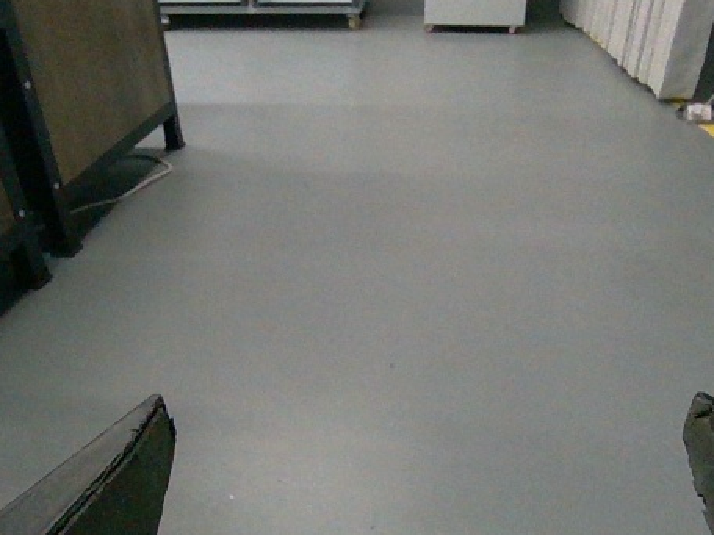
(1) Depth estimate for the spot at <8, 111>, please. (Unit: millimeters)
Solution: Approximately 1103 mm.
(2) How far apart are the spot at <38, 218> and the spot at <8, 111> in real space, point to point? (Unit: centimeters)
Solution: Approximately 21.8 cm.
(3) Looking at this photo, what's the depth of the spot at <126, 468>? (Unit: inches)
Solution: Approximately 3.3 in.
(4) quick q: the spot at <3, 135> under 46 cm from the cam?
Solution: No.
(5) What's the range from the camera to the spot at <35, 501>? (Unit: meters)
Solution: Approximately 0.075 m.
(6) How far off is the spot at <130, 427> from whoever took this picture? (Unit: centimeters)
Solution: Approximately 8.8 cm.
